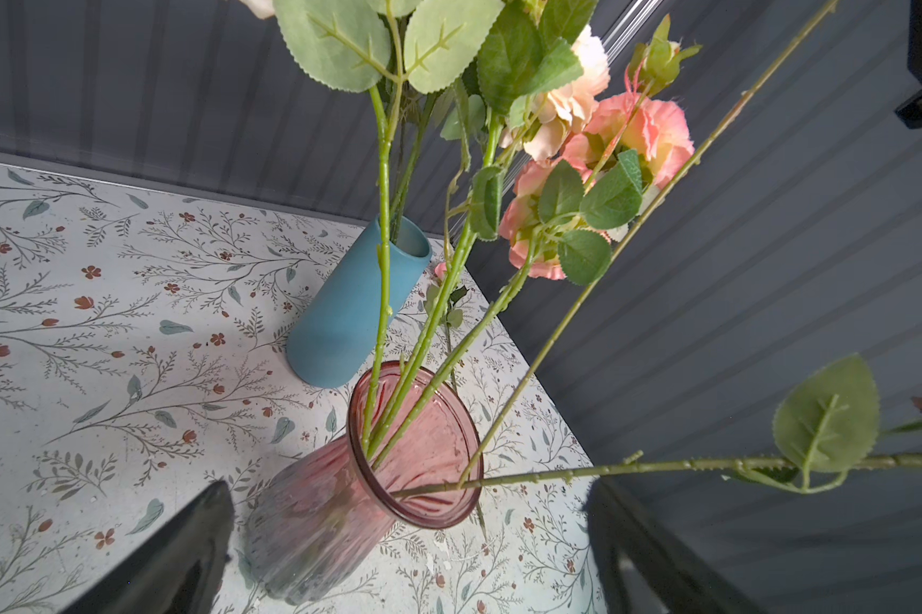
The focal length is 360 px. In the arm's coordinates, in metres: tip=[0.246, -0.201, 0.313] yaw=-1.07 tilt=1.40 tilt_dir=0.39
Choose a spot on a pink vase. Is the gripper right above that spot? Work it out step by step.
Pink vase: at (325, 512)
Spot straight below the gripper: below the picture
Offset right in the picture ~ 0.040 m
Offset up in the picture ~ 0.063 m
Picture right, in the arm's axes = (cos(yaw), sin(yaw)) = (cos(-1.07), sin(-1.07)) = (0.480, -0.877)
Picture up, in the arm's axes = (-sin(yaw), cos(yaw)) = (0.877, 0.480)
Move = offset right * picture right + offset up * picture up = 0.040 * (0.480, -0.877) + 0.063 * (0.877, 0.480) = (0.074, -0.005) m
New position = tip + move = (0.246, -0.201) + (0.074, -0.005) = (0.320, -0.206) m
Distance to move = sqrt(0.074**2 + (-0.005)**2) = 0.074 m
Lined up (within 0.02 m)? 0.074 >= 0.02, so no
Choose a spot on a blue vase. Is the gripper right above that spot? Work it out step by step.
Blue vase: at (332, 339)
Spot straight below the gripper: below the picture
Offset right in the picture ~ 0.030 m
Offset up in the picture ~ 0.244 m
Picture right, in the arm's axes = (cos(yaw), sin(yaw)) = (cos(-1.07), sin(-1.07)) = (0.480, -0.877)
Picture up, in the arm's axes = (-sin(yaw), cos(yaw)) = (0.877, 0.480)
Move = offset right * picture right + offset up * picture up = 0.030 * (0.480, -0.877) + 0.244 * (0.877, 0.480) = (0.228, 0.091) m
New position = tip + move = (0.246, -0.201) + (0.228, 0.091) = (0.474, -0.110) m
Distance to move = sqrt(0.228**2 + 0.091**2) = 0.245 m
Lined up (within 0.02 m)? 0.245 >= 0.02, so no
